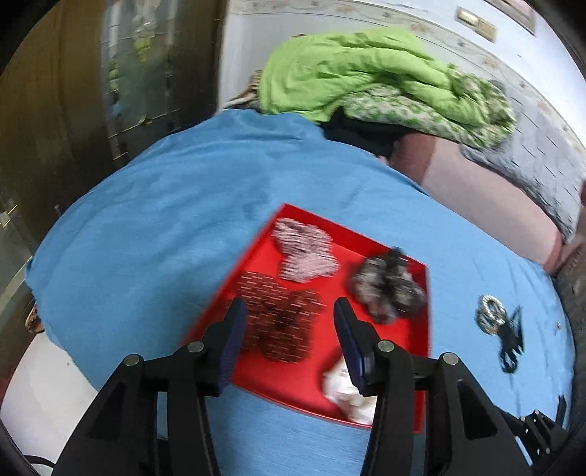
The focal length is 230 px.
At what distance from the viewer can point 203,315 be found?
0.592ft

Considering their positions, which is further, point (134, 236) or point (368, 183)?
point (368, 183)

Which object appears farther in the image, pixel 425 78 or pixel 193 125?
pixel 193 125

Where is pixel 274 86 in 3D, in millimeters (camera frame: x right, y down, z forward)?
(-54, -498, 578)

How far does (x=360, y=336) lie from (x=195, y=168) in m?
0.413

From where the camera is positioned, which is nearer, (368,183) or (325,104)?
(368,183)

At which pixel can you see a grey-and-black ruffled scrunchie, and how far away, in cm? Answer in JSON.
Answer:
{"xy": [388, 289], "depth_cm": 23.7}

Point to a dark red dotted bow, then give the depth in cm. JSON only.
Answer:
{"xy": [281, 322], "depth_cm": 19.4}

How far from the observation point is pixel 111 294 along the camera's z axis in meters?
0.199

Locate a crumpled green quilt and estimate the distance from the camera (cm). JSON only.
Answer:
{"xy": [370, 73], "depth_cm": 49.4}

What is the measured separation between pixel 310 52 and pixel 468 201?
65.6cm

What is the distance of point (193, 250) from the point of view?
26.7cm

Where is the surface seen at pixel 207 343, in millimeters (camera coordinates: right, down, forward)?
(-33, 38, 78)

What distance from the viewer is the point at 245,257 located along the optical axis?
23.7cm

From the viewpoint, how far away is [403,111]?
486 millimetres

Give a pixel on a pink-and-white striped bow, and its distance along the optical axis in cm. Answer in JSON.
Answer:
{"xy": [304, 252], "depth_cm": 26.0}

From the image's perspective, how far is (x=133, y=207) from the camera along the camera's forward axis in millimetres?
294

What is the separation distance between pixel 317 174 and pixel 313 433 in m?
0.439

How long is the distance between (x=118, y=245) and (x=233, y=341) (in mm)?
267

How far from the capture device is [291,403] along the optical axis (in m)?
0.168

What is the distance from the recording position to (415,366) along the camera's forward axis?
6.6cm
